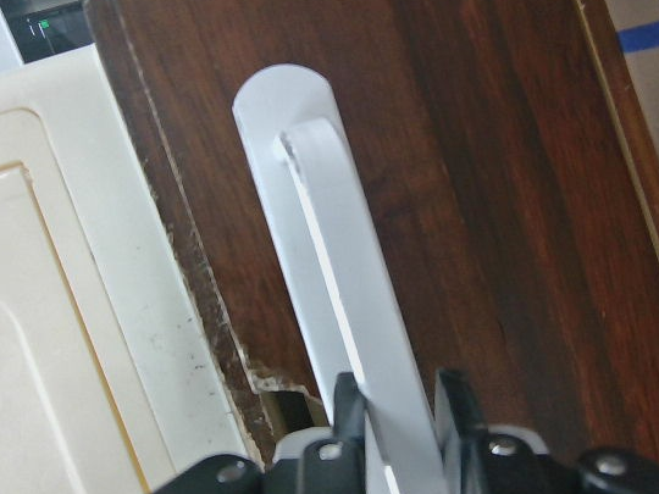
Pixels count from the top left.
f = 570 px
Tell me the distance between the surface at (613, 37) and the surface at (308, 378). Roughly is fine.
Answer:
19 cm.
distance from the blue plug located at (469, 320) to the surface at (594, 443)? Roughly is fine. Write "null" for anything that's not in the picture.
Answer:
null
